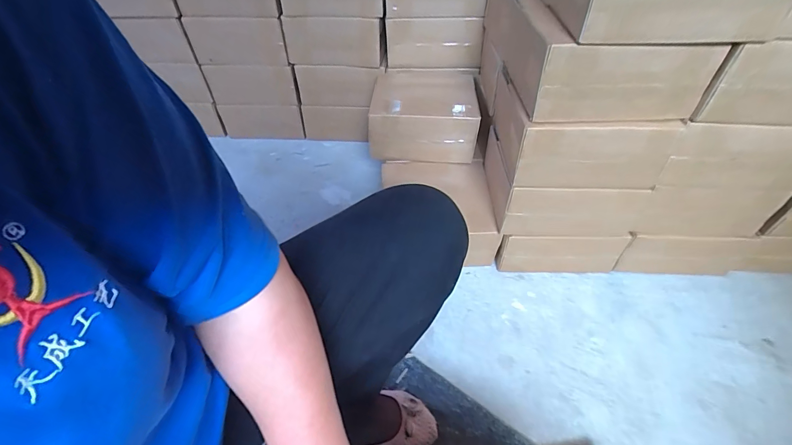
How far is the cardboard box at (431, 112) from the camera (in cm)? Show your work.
Edges: (368, 117), (480, 117)
True size ≈ 28.9 cm
Size in the image = 480 - 368 = 112 px
Focal length ≈ 380 px
Distance from the camera = focal length · true size / size in the image = 380 · 28.9 / 112 = 98.1 cm
